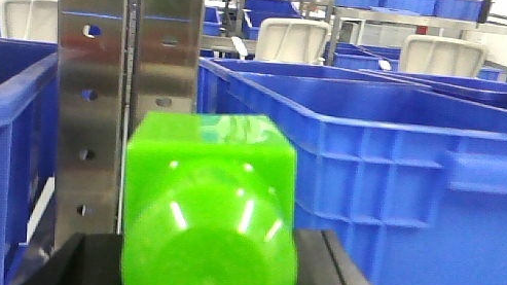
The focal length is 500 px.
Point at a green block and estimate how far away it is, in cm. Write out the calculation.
Pixel: (211, 261)
Edges: (123, 251), (294, 251)
Apparent span = 294 - 123 = 171 px
Real span: about 2.9 cm
Depth = focal length * real span / apparent span = 500 * 2.9 / 171 = 8.5 cm
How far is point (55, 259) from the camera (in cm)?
9.6
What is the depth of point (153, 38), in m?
0.392
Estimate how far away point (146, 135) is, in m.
0.098
